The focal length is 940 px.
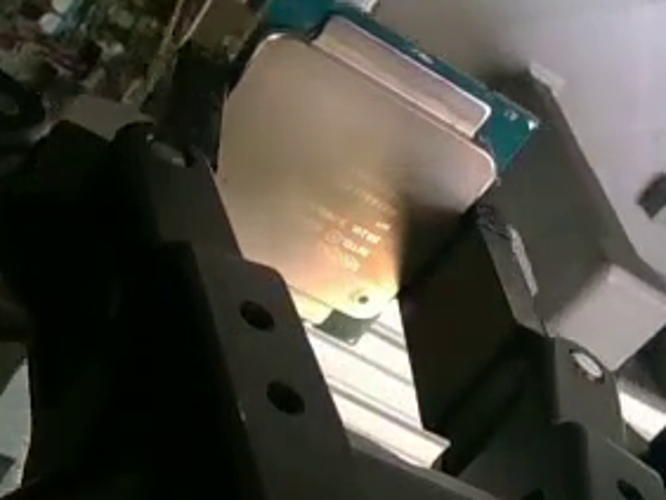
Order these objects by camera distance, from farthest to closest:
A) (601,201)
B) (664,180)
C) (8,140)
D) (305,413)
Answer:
(664,180)
(601,201)
(8,140)
(305,413)

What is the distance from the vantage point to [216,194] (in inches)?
4.46

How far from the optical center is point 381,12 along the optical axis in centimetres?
34.9

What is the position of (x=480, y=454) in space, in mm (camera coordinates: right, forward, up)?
(19, 121, -26)

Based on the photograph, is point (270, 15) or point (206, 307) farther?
point (270, 15)

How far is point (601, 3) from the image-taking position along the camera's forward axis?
0.348m

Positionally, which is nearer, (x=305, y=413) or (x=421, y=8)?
(x=305, y=413)

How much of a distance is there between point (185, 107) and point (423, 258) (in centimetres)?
4.8

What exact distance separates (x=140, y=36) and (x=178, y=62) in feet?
0.667

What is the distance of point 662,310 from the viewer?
0.833 feet

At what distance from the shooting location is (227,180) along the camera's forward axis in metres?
0.144

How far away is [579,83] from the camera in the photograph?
1.201ft

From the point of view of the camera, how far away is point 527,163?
320 mm

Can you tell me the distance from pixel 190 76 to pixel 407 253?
1.79 inches

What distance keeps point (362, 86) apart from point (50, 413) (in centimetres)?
6.7

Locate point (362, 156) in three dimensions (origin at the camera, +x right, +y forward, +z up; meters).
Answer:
(0.004, 0.143, 0.014)

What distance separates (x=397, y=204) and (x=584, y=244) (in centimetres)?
12.9

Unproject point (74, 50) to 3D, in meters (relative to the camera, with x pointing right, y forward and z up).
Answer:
(-0.094, 0.332, 0.072)

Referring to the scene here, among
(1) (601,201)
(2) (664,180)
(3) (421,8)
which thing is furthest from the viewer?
(2) (664,180)

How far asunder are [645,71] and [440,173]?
0.817ft

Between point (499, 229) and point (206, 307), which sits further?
point (499, 229)

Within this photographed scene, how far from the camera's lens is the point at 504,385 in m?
0.125

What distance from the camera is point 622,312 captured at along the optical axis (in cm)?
25.3
